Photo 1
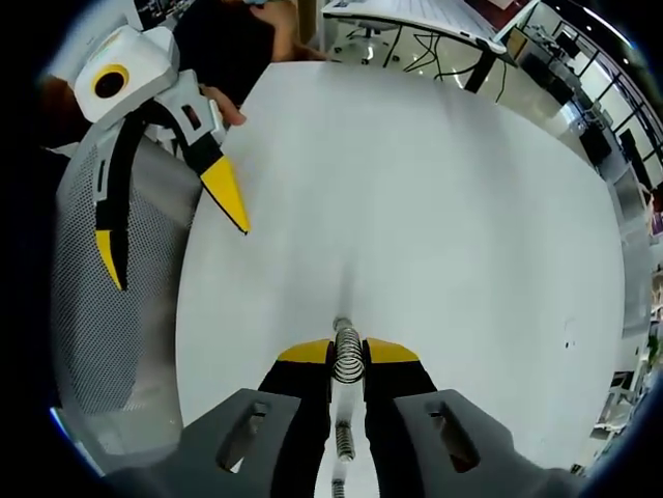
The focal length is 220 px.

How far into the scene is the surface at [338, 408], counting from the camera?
17.4 cm
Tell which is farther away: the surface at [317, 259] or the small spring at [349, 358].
The surface at [317, 259]
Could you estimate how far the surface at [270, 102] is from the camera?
27.2 cm
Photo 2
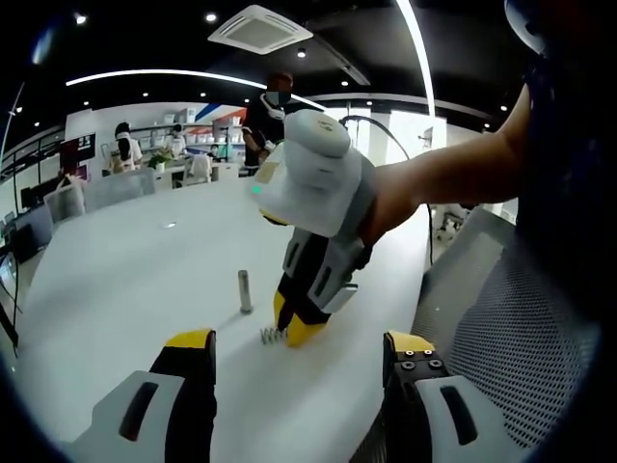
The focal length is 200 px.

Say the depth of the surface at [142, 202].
73.2 cm
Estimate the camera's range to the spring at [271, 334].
21.0 cm
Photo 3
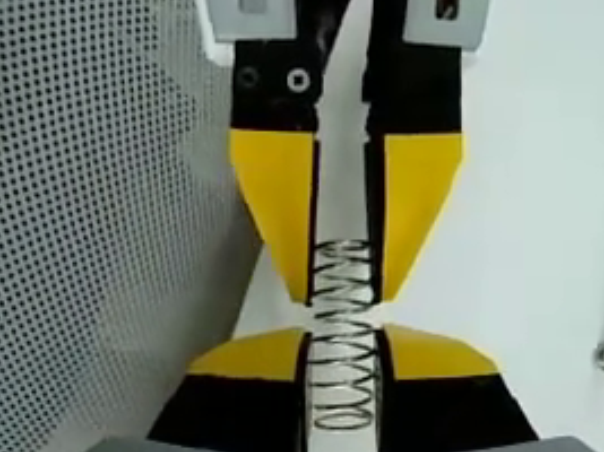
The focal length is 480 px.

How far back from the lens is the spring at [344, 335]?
12.9 cm
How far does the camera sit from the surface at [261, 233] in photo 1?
21.8 cm
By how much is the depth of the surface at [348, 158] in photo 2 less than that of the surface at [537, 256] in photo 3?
11.3 cm
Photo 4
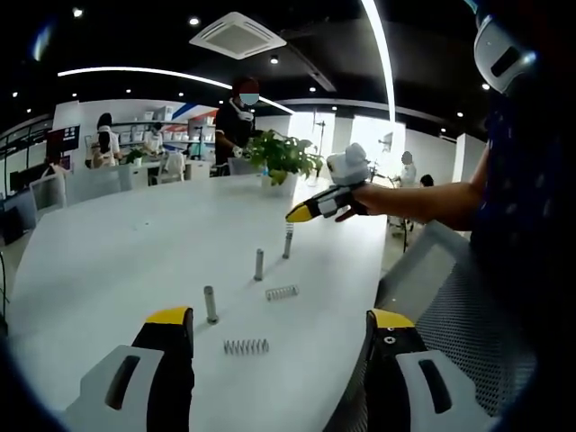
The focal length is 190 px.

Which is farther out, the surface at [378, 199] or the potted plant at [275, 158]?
The potted plant at [275, 158]
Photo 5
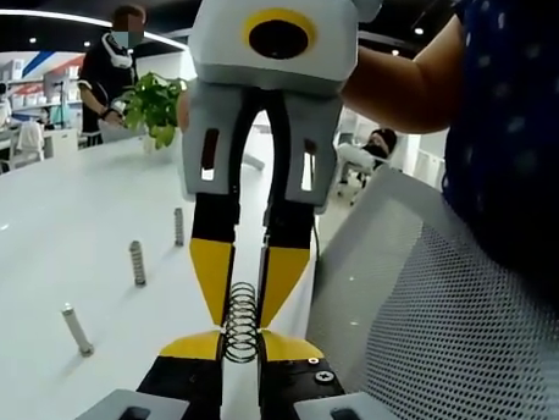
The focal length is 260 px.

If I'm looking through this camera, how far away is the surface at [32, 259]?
25.0 cm
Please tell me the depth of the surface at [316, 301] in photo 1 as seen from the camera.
20.3 cm
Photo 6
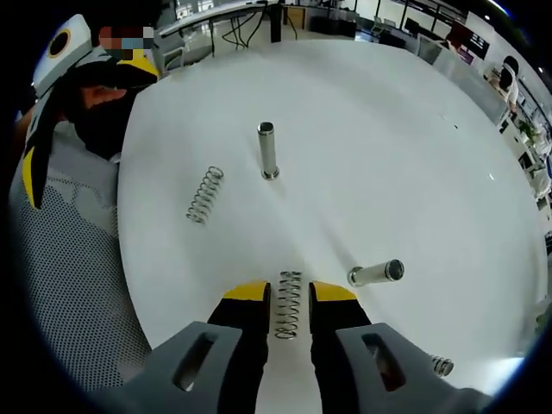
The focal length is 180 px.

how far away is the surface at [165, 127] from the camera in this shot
21.1 cm
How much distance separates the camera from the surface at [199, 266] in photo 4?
33.1 cm
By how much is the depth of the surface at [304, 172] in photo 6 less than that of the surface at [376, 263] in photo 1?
4.4 cm
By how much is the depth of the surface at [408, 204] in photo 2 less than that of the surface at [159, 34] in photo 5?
422.3 cm
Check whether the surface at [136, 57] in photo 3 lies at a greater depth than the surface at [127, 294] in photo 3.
No
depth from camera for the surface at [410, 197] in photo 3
12.1 cm
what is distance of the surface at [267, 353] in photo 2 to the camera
18.4 cm
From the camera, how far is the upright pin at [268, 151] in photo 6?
13.7 cm
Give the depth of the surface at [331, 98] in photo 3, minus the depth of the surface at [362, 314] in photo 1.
6.1 cm
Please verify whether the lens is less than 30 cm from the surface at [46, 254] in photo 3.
Yes
